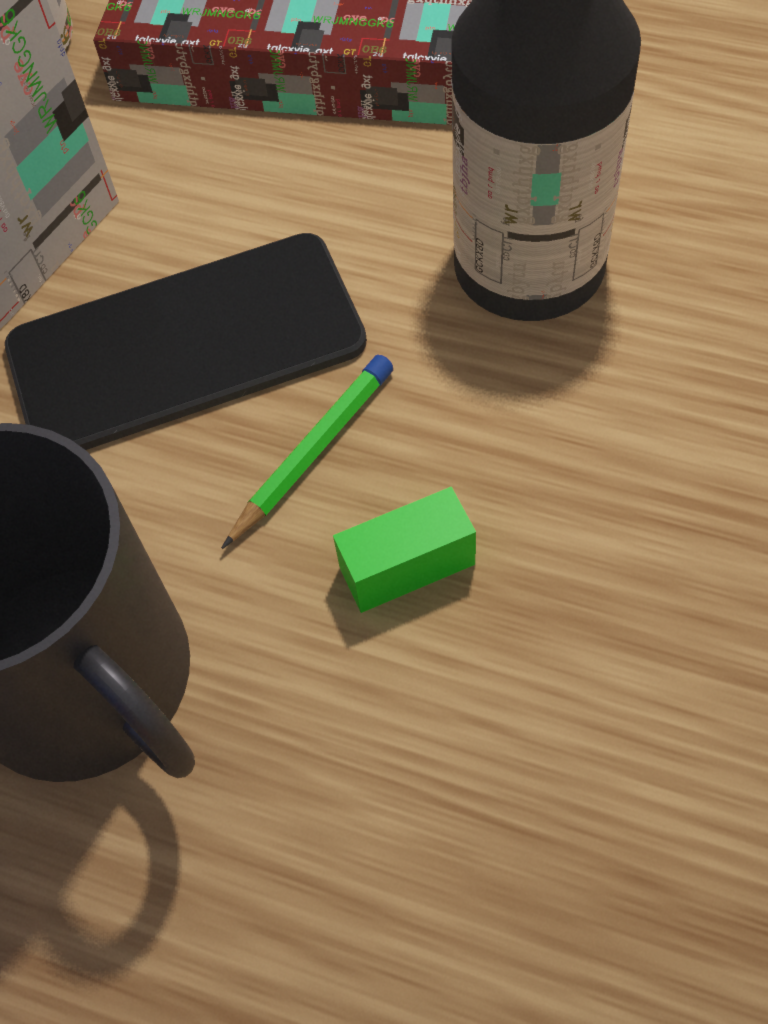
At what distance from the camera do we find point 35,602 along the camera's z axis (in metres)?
0.469

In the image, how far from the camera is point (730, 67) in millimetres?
593

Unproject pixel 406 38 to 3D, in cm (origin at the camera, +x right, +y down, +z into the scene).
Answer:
(1.1, -22.3, 56.1)

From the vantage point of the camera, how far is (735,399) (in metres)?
0.500

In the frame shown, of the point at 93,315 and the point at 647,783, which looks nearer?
the point at 647,783

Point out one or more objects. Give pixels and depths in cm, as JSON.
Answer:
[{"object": "block", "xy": [406, 549], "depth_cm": 44.4}, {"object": "pencil", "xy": [312, 445], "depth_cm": 49.0}]

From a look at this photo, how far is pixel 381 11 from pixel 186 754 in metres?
0.376

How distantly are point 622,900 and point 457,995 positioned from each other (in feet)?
0.211

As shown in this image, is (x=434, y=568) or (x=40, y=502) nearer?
(x=40, y=502)

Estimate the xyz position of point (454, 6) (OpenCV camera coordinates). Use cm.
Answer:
(3.4, -24.2, 56.9)

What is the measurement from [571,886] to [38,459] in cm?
23.2

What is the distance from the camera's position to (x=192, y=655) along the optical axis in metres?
0.459

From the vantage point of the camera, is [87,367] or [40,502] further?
[87,367]

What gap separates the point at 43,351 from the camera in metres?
0.523

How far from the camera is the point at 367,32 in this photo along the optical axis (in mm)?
564

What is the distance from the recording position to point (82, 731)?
400 millimetres

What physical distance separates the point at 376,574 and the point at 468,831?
97 millimetres

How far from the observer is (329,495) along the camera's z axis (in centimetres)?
48.9
